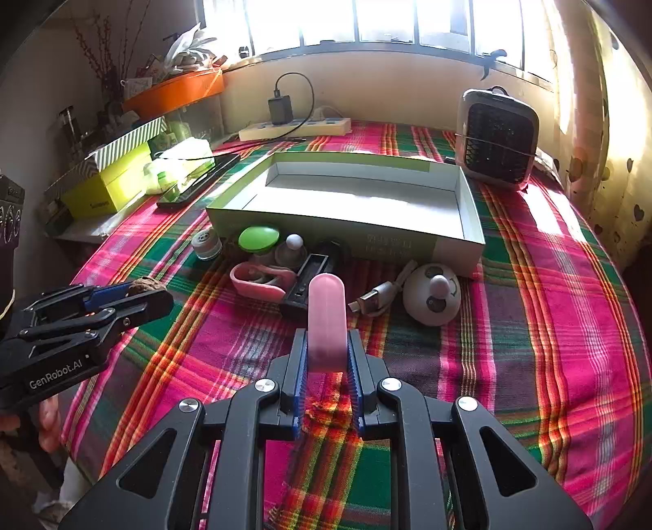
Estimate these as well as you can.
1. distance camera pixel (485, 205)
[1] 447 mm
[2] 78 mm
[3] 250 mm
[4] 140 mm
3
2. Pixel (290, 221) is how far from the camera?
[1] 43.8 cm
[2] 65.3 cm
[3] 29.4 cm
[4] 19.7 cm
4
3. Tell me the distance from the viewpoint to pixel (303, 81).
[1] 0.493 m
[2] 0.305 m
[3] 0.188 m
1
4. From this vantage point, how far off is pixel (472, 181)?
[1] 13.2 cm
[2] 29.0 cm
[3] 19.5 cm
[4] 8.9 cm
2
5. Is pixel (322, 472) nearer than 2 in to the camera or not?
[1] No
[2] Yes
1
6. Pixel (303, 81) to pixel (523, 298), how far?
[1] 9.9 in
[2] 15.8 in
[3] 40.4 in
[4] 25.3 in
4
